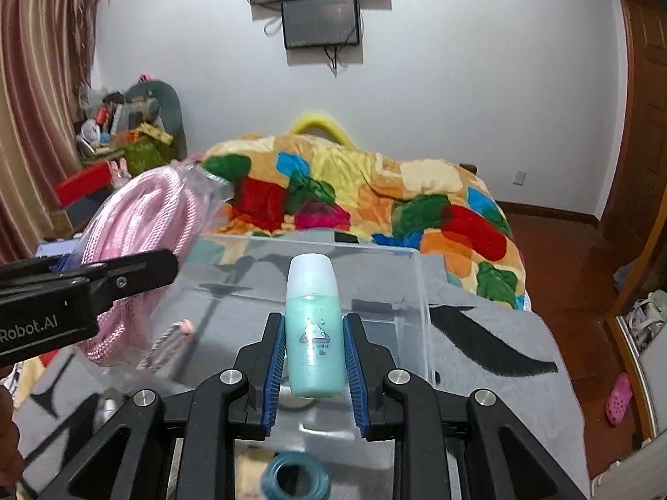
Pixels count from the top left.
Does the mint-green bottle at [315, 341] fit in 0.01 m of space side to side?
Nope.

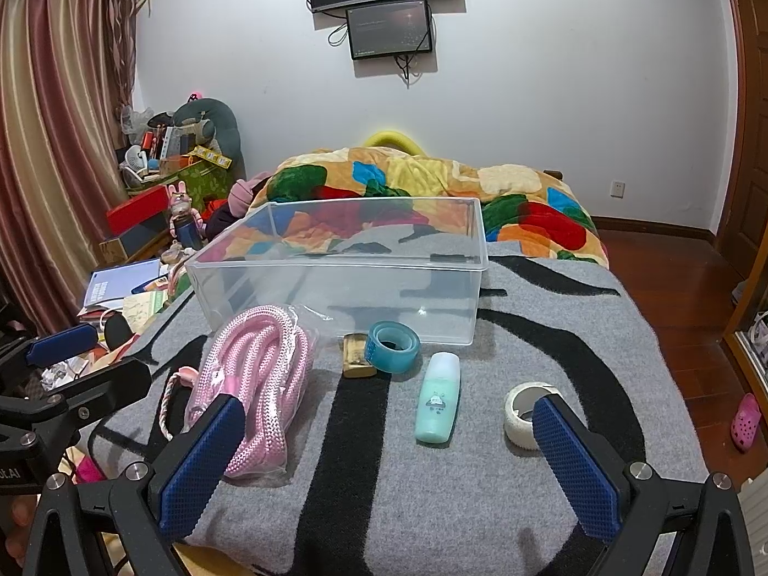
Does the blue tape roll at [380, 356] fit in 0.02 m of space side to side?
Nope.

